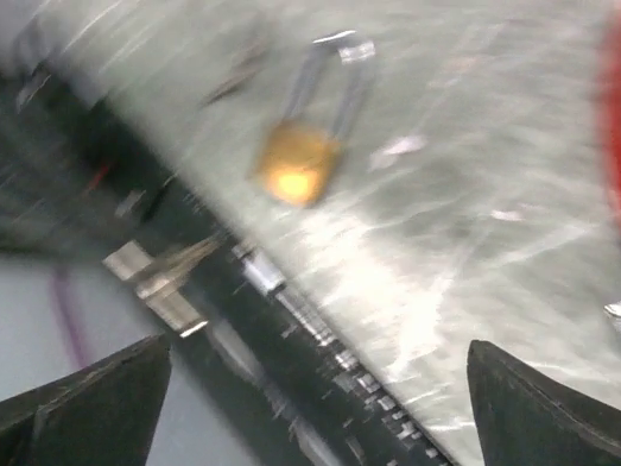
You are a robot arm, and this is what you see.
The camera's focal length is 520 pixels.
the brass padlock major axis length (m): 0.124
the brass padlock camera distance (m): 0.355
